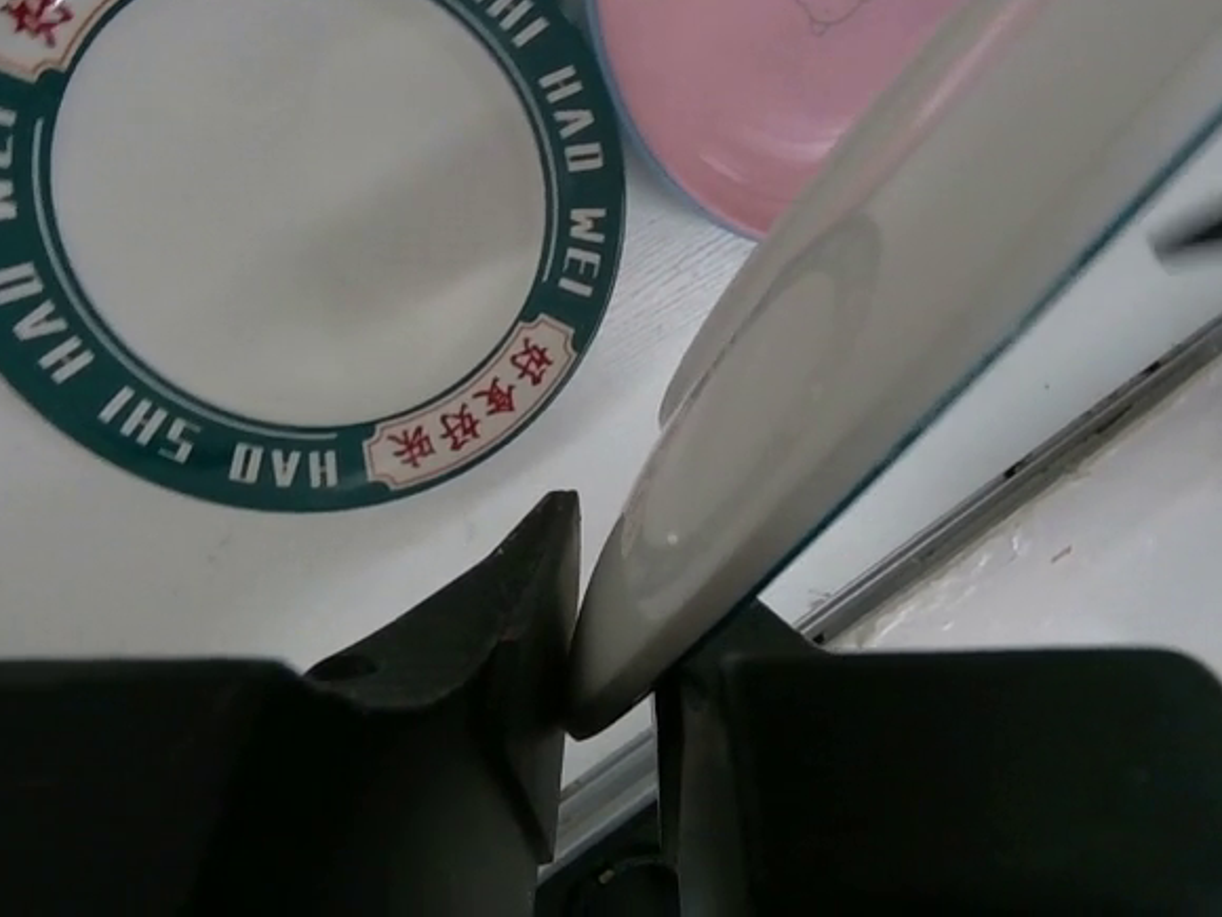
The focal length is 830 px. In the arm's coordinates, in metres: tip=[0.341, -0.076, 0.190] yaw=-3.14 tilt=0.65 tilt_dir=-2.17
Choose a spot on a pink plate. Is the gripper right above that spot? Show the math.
Pink plate: at (751, 22)
Going straight down, the gripper lands at: (432, 312)
Offset right in the image ≈ 0.123 m
Offset up in the image ≈ 0.098 m
Image right, in the arm's axes = (cos(yaw), sin(yaw)) = (cos(-3.14), sin(-3.14)) = (-1.000, -0.002)
Image up, in the arm's axes = (-sin(yaw), cos(yaw)) = (0.002, -1.000)
Move = offset right × image right + offset up × image up = 0.123 × (-1.000, -0.002) + 0.098 × (0.002, -1.000) = (-0.123, -0.098) m
New position = tip + move = (0.341, -0.076) + (-0.123, -0.098) = (0.218, -0.174) m
Distance to move = √((-0.123)² + (-0.098)²) = 0.157 m
Lined up (within 0.02 m)? 0.157 ≥ 0.02, so no
